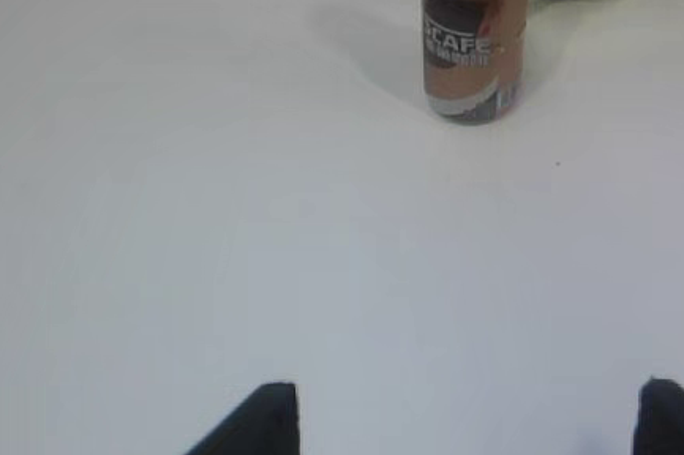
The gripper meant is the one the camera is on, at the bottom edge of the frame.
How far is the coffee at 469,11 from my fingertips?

About 31.3 cm

